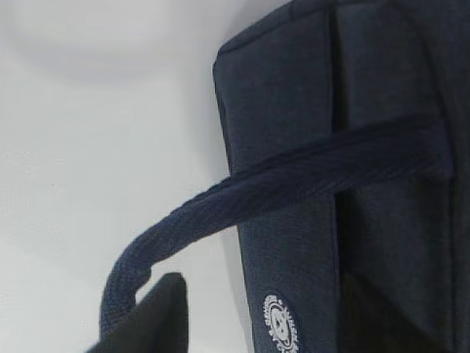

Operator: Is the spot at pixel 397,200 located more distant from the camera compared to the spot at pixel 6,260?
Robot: no
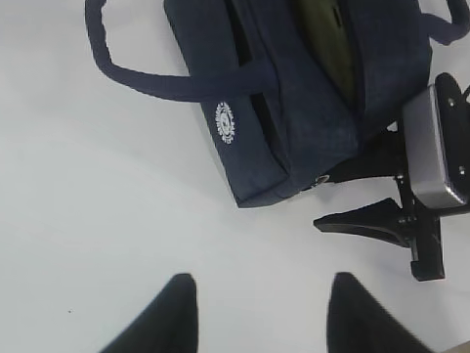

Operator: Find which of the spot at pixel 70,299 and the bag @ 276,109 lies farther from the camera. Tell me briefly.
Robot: The spot at pixel 70,299 sits farther back.
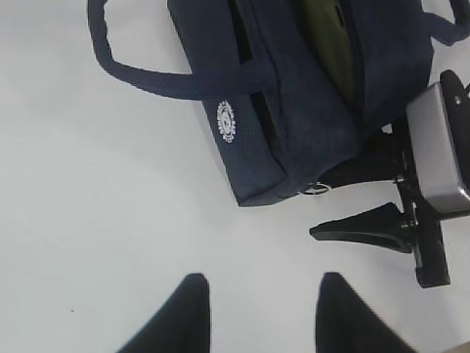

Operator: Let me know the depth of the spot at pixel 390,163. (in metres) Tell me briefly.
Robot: Roughly 0.293 m from the viewpoint.
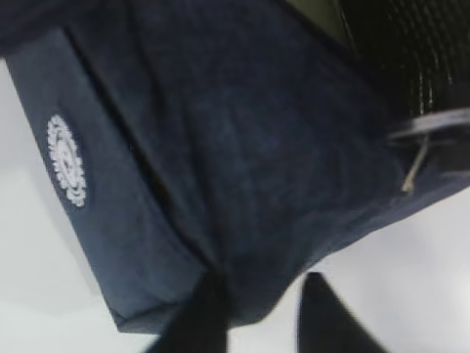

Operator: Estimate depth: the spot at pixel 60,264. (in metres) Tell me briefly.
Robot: It's roughly 0.243 m from the lens.
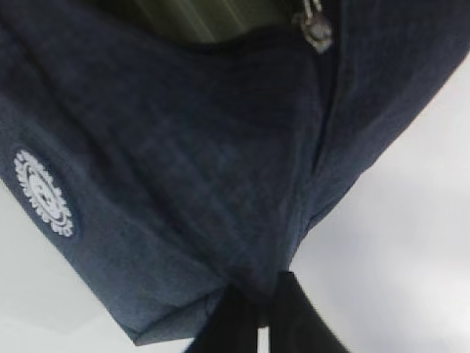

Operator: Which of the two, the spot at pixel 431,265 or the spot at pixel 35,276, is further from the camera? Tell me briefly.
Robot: The spot at pixel 431,265, I'd say.
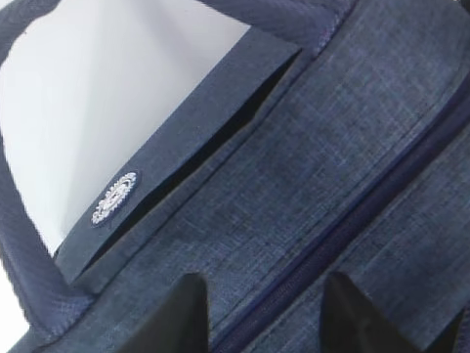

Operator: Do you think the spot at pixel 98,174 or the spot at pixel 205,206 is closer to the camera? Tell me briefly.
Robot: Going with the spot at pixel 205,206.
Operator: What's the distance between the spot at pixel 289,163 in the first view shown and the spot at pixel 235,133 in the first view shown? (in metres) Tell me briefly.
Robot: Roughly 0.128 m in a straight line.
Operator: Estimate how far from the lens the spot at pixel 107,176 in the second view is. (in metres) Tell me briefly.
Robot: Roughly 0.435 m from the viewpoint.
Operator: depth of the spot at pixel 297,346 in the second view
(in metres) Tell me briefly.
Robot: Depth: 0.427 m.
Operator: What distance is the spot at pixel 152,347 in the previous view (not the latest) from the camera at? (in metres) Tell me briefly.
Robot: It's 0.243 m away.
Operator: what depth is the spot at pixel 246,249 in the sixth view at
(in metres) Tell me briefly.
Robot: The camera is 0.164 m from the spot at pixel 246,249 in the sixth view.
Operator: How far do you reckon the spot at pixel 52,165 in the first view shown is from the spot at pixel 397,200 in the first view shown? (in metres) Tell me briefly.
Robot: Looks like 0.210 m.
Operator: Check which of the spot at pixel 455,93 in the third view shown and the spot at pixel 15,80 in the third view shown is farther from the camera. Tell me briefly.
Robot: The more distant is the spot at pixel 15,80 in the third view shown.
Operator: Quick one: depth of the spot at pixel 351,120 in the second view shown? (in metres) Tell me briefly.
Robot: Close to 0.281 m.
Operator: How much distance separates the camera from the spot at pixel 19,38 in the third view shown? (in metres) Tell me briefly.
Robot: About 0.450 m from the camera.
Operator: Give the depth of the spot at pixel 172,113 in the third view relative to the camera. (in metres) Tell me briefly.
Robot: Somewhere near 0.453 m.
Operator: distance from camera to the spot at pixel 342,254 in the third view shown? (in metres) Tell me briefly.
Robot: Maybe 0.445 m.
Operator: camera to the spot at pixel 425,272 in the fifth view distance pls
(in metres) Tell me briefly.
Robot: Depth: 0.289 m.
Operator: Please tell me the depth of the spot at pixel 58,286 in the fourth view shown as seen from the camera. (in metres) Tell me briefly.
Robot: The spot at pixel 58,286 in the fourth view shown sits about 0.241 m away.
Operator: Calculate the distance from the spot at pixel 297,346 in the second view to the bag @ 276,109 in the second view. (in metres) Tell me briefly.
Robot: 0.236 m or so.
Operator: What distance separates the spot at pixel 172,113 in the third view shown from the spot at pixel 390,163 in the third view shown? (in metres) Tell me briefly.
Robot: 0.228 m
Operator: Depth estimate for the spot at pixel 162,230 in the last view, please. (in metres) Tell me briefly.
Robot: Roughly 0.157 m.
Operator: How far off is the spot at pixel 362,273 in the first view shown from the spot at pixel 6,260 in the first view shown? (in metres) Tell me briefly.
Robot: I'd say 0.212 m.
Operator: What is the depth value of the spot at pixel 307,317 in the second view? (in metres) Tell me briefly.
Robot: Close to 0.432 m.
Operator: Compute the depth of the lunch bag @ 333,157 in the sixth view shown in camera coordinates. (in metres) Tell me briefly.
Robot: The camera is 0.158 m from the lunch bag @ 333,157 in the sixth view shown.
